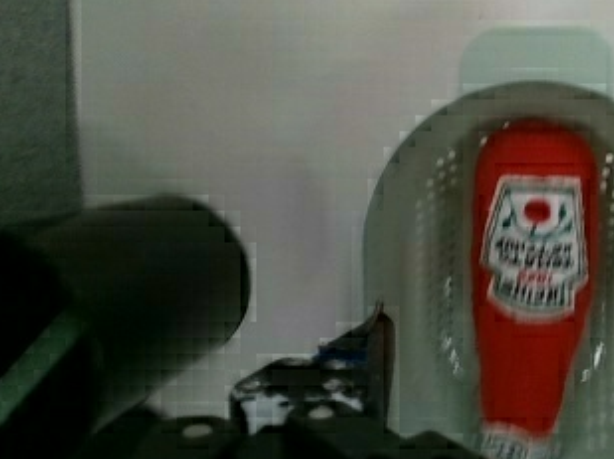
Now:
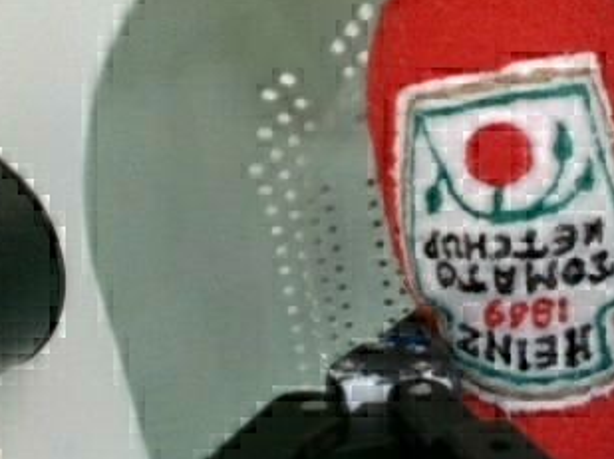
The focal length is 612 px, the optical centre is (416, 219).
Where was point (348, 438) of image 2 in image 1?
on the gripper
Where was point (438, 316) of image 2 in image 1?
moved
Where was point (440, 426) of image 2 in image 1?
on the gripper
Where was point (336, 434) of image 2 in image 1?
on the gripper
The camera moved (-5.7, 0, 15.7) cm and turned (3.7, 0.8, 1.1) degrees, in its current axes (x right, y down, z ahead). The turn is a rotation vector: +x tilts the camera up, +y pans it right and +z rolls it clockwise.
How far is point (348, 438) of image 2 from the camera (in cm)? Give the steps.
In image 1: it moves with the camera, so can't triangulate
Estimated depth: about 10.4 cm
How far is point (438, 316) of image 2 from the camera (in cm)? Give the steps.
In image 1: it moved, so can't triangulate
Estimated depth: about 14.7 cm
